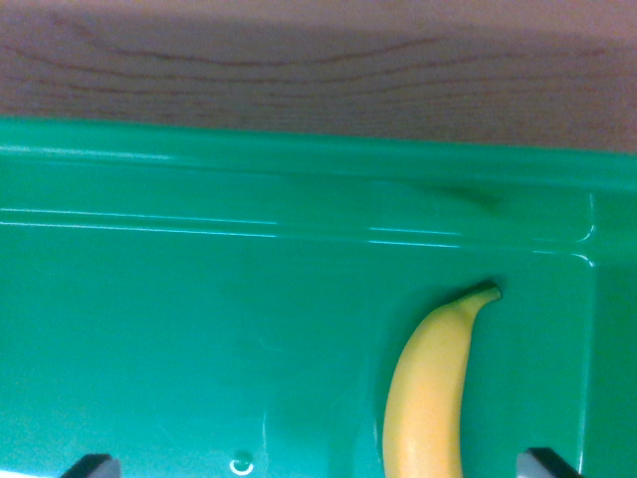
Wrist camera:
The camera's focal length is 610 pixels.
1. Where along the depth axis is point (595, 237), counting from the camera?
11.5 in
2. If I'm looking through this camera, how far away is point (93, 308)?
12.0 in
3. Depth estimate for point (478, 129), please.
12.1 in
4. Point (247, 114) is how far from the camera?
12.0 in
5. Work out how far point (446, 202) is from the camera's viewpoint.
12.0 in
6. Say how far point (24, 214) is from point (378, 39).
7.7 in
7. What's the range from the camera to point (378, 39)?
12.0 in
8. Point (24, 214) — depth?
11.8 in
